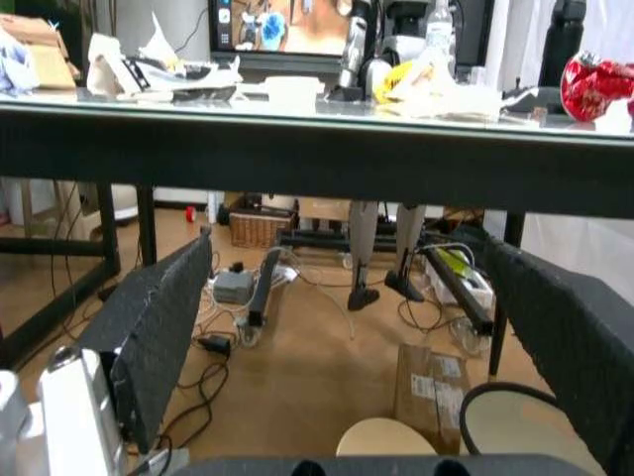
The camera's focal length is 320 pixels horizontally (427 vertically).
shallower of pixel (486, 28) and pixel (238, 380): pixel (238, 380)
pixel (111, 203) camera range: 1.74 m
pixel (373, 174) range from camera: 0.24 m
